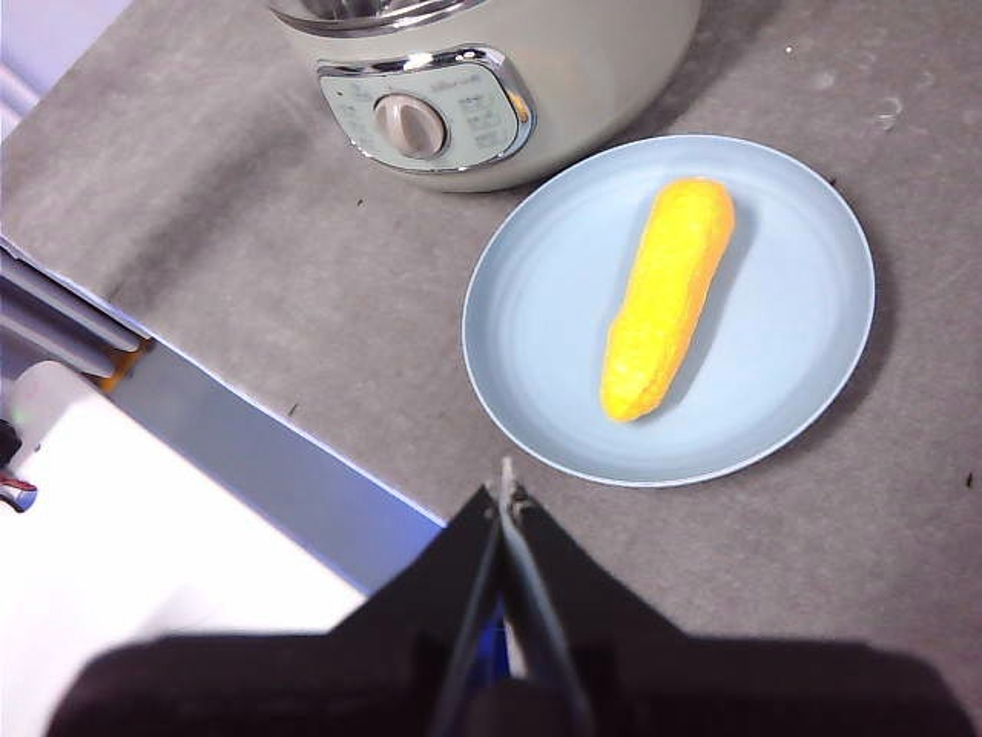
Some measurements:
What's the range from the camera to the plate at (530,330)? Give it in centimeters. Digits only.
37.7
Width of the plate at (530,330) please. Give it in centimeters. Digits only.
19.7
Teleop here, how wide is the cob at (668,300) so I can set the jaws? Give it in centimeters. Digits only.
3.8
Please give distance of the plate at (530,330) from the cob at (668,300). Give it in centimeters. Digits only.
8.3
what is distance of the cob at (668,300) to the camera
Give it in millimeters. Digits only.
323
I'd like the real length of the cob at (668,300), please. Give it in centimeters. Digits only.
13.0
